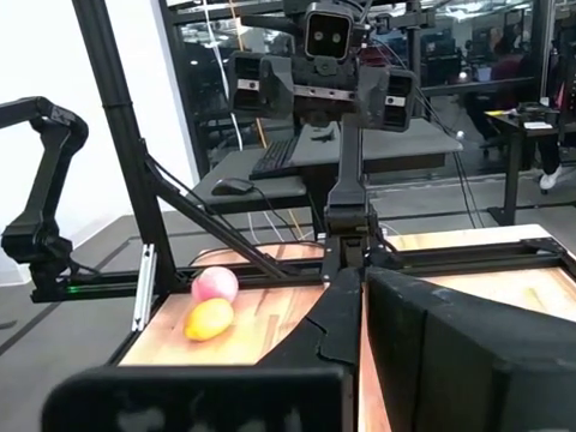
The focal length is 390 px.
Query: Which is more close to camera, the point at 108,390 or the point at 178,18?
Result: the point at 108,390
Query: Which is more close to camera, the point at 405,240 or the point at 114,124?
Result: the point at 114,124
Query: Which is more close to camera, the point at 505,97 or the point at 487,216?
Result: the point at 487,216
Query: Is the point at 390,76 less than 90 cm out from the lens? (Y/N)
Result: Y
